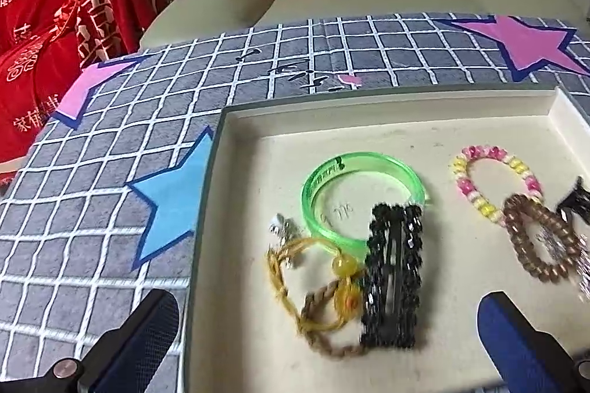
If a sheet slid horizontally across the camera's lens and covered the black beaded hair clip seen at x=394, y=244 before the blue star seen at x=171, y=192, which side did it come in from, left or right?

Right.

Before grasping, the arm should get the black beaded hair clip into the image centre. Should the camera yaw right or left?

Right.

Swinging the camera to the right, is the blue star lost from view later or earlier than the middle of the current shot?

Earlier.

